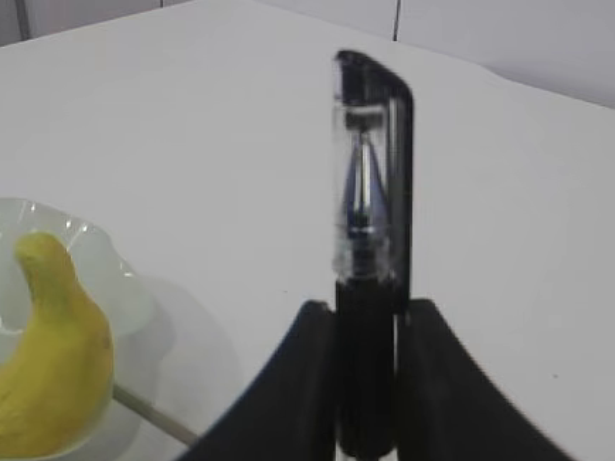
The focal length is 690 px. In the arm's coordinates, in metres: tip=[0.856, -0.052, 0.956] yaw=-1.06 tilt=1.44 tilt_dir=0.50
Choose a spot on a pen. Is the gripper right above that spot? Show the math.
Pen: pixel (369, 285)
Spot straight below the gripper: (362, 320)
Gap right in the image: about -0.001 m
Gap up in the image: about -0.005 m, ignoring height (the point only appears above the landing spot because of the viewpoint)
Image right, in the arm's axes = (cos(yaw), sin(yaw)) = (cos(-1.06), sin(-1.06)) = (0.489, -0.872)
Image up, in the arm's axes = (-sin(yaw), cos(yaw)) = (0.872, 0.489)
Move = gap right * image right + gap up * image up = -0.001 * (0.489, -0.872) + (-0.005) * (0.872, 0.489) = (-0.005, -0.002) m
Goal = tip + move = (0.856, -0.052) + (-0.005, -0.002) = (0.851, -0.054) m
Distance to move = sqrt((-0.005)^2 + (-0.002)^2) = 0.005 m
Lined up (within 0.02 m)? 0.005 < 0.02, so yes
